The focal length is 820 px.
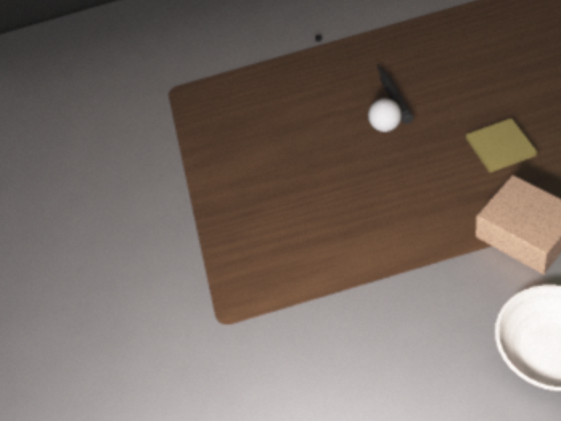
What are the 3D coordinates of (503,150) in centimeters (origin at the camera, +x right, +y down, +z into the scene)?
(25.8, -7.0, 94.2)

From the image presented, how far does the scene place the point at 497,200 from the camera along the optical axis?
863 millimetres

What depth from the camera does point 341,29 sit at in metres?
1.133

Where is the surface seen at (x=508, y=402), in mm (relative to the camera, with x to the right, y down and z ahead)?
(212, 178, 771)

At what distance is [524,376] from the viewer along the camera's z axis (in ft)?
2.465

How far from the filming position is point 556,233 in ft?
2.710

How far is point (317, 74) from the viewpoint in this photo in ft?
3.551

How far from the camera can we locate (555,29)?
106.1 centimetres

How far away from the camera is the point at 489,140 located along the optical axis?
3.130 ft

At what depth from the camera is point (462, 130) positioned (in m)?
0.981

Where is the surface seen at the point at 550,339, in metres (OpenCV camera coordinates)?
(0.261, 0.124, 0.797)

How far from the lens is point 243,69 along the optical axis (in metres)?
1.112
